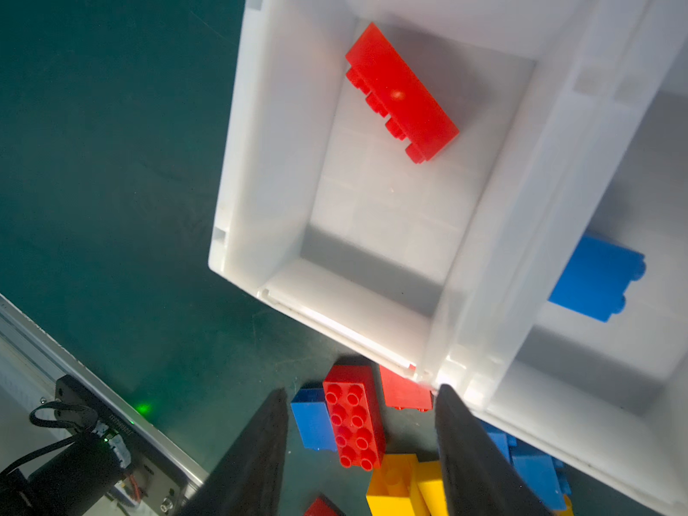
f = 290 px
Of the surface at 635,288 and the surface at 107,19, the one sitting further away is the surface at 107,19.
As far as I can tell, the surface at 410,452 is 22.5cm from the camera.
In camera coordinates, the surface at 212,331 has a depth of 26.6cm.
From the viewpoint of this photo, the surface at 223,40 is 19.3cm away.
Of the two, the surface at 390,74 and the surface at 130,29, the one nearest the camera is the surface at 390,74.
